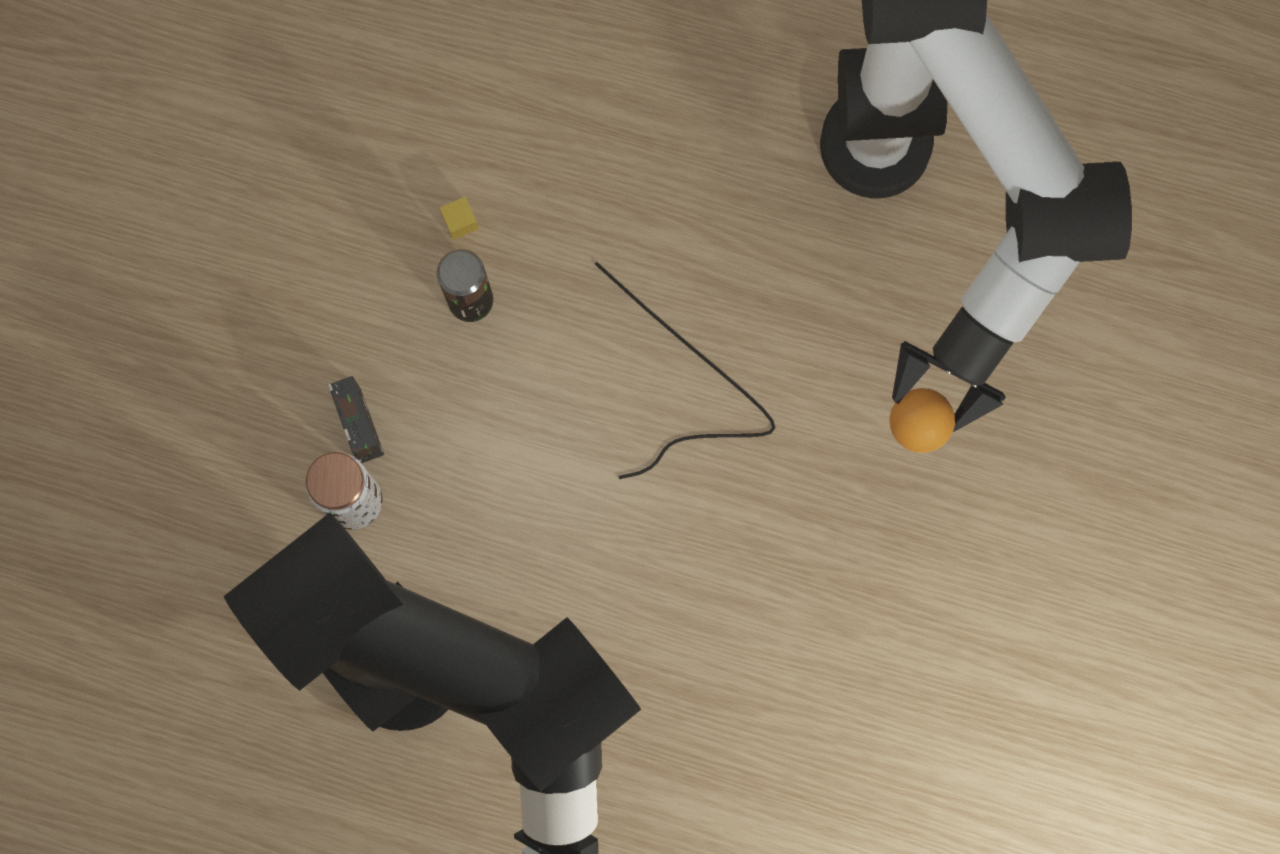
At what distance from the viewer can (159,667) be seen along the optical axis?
8.076 ft

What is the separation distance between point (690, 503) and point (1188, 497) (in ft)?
1.853

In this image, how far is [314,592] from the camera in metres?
1.878

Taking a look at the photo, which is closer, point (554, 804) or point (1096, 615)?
point (554, 804)

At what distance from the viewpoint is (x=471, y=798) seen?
2431 mm

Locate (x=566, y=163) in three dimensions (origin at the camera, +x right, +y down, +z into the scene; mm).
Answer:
(-86, -309, 2565)

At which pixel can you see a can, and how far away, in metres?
(465,285), 2.401 metres

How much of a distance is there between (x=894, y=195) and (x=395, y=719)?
0.830 metres

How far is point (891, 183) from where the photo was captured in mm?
2520

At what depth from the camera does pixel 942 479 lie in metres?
2.491

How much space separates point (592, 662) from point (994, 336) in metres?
0.564

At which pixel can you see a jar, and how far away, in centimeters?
[344, 490], 234.6 centimeters

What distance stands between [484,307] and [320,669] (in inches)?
26.97

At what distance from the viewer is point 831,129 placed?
253.2 cm

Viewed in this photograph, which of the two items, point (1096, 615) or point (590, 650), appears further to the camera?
point (1096, 615)

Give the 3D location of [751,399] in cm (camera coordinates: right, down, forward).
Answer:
(12.8, -3.1, 250.6)

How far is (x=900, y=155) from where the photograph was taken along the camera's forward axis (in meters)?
2.503

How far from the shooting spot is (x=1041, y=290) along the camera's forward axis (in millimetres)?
2186
